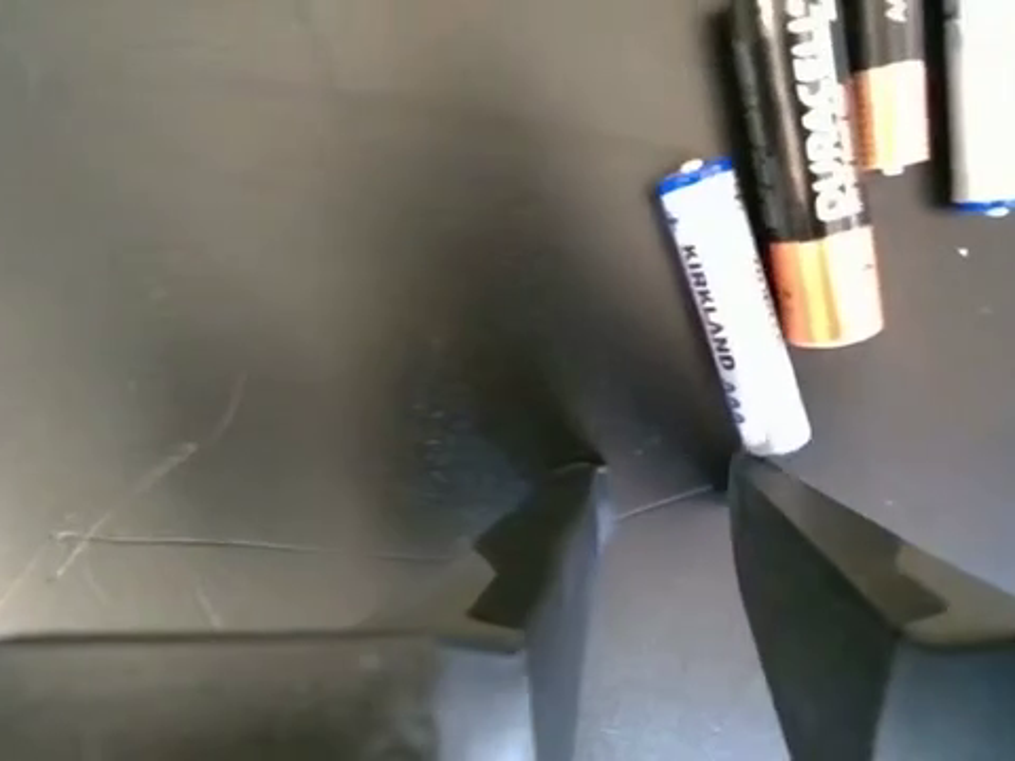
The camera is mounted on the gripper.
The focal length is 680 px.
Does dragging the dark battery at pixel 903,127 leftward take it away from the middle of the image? no
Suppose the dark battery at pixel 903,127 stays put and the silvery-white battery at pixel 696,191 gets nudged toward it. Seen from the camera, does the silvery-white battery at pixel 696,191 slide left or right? right
